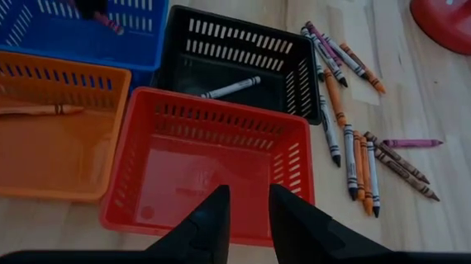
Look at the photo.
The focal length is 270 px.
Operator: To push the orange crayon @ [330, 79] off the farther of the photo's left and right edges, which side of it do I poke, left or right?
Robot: right
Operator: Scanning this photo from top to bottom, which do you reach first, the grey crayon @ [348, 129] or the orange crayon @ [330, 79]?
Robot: the orange crayon
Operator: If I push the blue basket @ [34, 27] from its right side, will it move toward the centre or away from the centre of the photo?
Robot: away from the centre
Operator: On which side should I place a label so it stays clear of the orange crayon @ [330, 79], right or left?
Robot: left
